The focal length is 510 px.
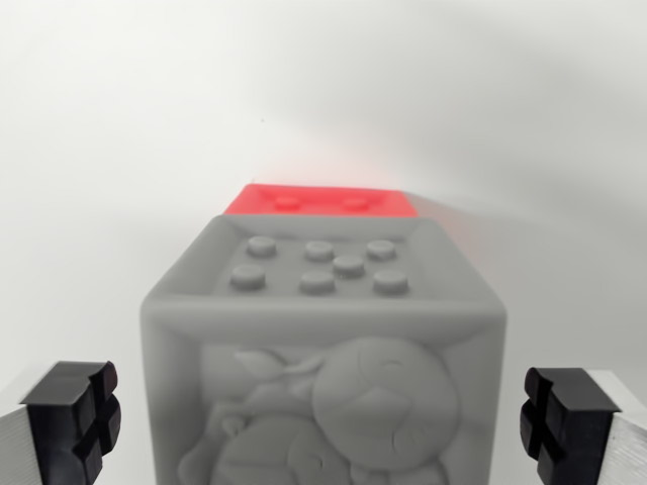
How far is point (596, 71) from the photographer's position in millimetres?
163

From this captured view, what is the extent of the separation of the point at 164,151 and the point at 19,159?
0.05 m

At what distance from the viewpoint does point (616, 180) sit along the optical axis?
173 mm

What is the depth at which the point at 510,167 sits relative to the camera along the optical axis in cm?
17.1

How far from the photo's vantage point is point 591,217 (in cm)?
17.6

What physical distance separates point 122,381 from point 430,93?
15.1cm

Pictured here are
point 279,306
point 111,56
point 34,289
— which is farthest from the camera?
point 34,289

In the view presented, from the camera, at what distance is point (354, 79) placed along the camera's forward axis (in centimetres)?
16.3

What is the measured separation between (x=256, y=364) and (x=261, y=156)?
0.10 meters

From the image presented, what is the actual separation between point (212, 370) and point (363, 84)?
11.4cm

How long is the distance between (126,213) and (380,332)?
12.8cm

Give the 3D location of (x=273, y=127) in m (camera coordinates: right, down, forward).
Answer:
(-0.019, -0.038, 0.167)

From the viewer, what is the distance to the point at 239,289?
0.277 ft

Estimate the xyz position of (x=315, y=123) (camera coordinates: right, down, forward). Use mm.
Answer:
(-5, -39, 167)

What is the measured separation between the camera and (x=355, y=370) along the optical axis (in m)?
0.08

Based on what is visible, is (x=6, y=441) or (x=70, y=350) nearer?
(x=6, y=441)

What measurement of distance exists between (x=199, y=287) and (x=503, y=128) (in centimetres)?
12.4

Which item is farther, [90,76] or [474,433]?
[90,76]

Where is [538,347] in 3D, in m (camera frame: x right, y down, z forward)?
(0.076, 0.038, 0.190)

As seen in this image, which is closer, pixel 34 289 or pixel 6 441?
pixel 6 441

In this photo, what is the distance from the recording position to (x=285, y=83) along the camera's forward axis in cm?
16.3

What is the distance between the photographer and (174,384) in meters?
0.08

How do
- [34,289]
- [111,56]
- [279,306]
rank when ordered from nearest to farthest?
[279,306] < [111,56] < [34,289]
